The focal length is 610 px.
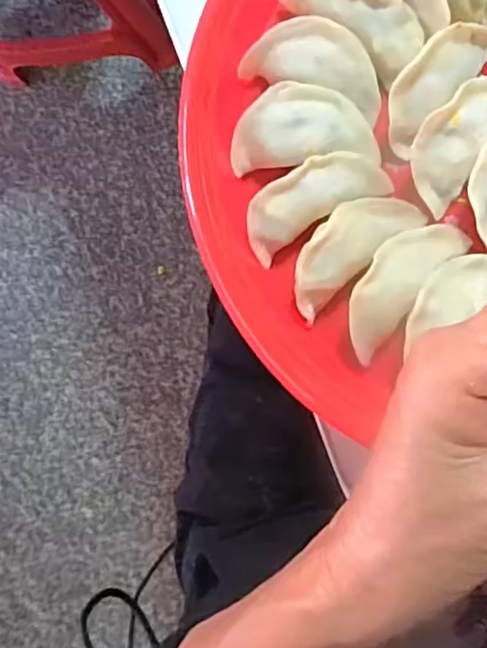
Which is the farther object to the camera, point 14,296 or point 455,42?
point 14,296

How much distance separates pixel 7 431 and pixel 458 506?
98.1cm

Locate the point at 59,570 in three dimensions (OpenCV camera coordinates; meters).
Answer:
(-0.279, 0.369, 1.067)

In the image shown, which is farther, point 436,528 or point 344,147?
point 344,147

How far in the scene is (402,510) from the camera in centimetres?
19.3

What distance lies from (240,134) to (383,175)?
73 millimetres

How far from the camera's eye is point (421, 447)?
0.617 feet

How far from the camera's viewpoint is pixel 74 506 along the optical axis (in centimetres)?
105.6

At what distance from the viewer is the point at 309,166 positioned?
0.275 meters

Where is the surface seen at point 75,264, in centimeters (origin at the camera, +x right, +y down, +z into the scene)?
(-27.0, -10.3, 102.9)

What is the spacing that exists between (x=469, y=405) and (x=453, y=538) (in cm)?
3.9

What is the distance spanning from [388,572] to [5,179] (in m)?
0.999

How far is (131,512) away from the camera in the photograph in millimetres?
1045

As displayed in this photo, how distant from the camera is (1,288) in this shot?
1047mm

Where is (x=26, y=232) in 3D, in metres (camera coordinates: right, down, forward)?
(-0.352, -0.157, 1.033)

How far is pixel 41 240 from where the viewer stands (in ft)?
3.392

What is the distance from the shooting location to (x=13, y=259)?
3.417 feet

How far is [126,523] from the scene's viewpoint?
1048mm

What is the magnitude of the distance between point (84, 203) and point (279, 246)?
0.791m

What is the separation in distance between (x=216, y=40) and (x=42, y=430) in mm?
881

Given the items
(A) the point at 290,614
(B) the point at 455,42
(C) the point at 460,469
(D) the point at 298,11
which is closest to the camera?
(C) the point at 460,469

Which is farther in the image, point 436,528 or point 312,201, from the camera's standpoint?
point 312,201

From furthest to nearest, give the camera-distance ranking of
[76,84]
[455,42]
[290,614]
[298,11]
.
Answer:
[76,84]
[298,11]
[455,42]
[290,614]
